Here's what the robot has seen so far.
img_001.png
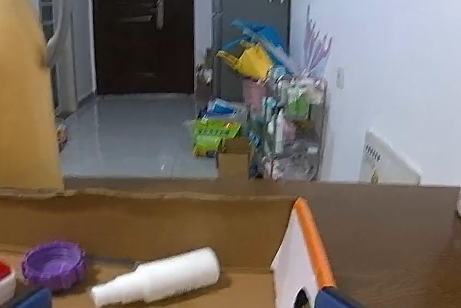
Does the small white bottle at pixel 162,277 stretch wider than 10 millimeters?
yes
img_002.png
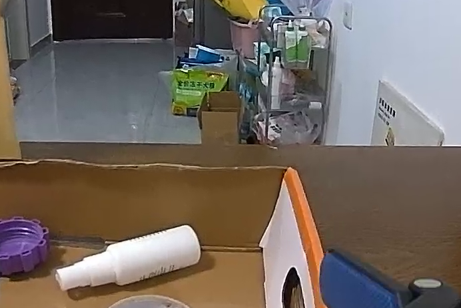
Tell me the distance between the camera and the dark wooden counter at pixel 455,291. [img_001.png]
293 millimeters
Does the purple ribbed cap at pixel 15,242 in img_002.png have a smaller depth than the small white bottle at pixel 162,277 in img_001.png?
no
